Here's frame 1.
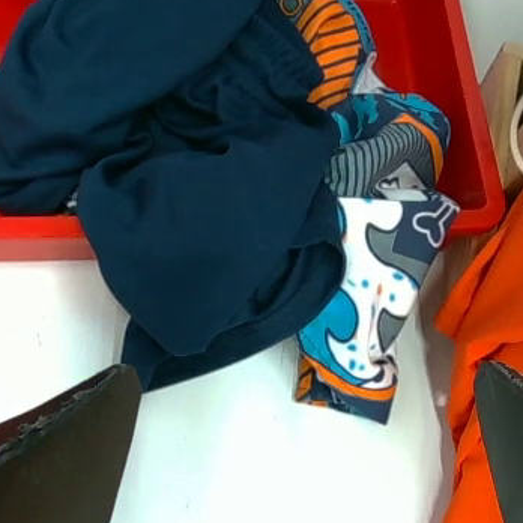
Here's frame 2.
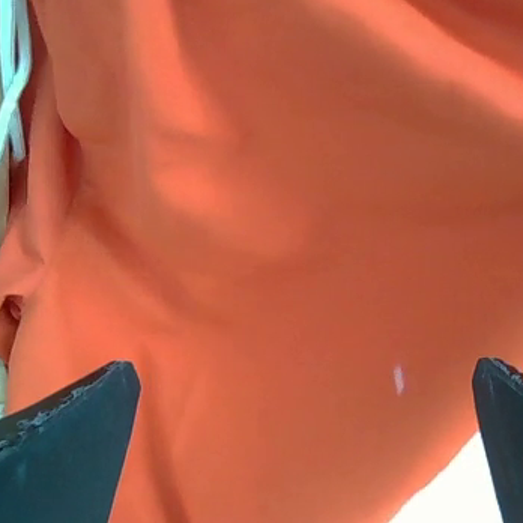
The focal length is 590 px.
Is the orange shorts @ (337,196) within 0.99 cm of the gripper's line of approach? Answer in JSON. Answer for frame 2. {"value": false}
